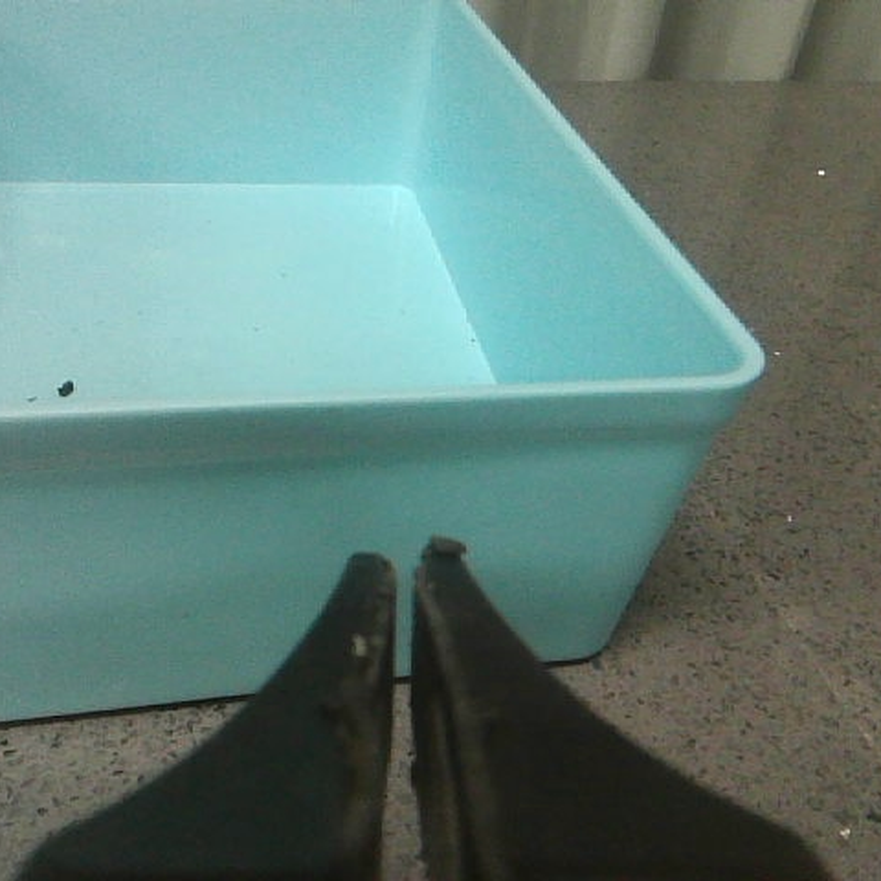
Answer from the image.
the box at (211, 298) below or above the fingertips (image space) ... above
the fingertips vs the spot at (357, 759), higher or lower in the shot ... higher
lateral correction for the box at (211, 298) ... left
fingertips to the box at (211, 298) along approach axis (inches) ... 10
